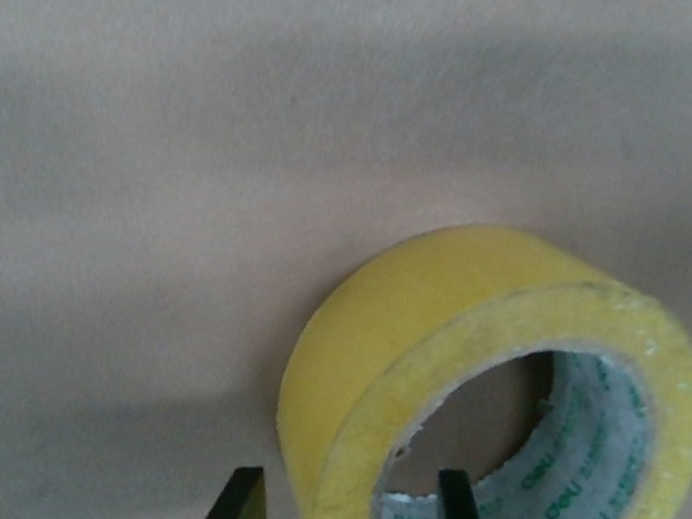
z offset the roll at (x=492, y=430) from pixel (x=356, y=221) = 1.3 inches
